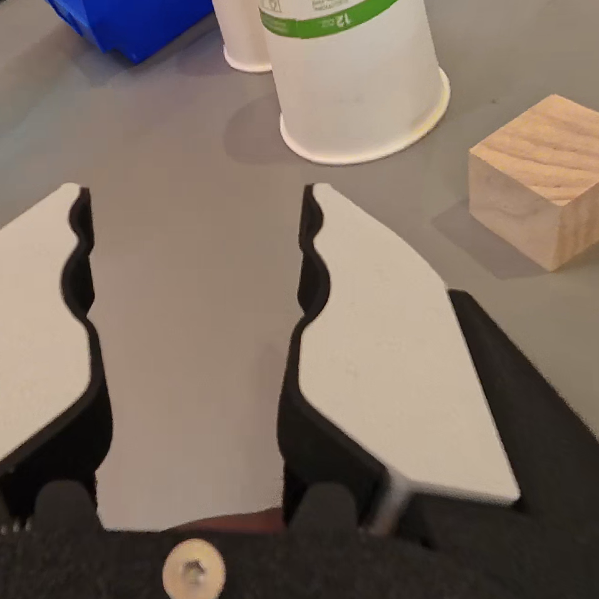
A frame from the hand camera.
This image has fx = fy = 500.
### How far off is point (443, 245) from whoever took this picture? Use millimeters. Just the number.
225

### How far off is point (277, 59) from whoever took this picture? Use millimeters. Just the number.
230

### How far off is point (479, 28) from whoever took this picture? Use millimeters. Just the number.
287

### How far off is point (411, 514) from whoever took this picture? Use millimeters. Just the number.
70

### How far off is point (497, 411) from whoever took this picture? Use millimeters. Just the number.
79

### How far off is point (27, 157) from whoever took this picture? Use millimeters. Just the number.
349

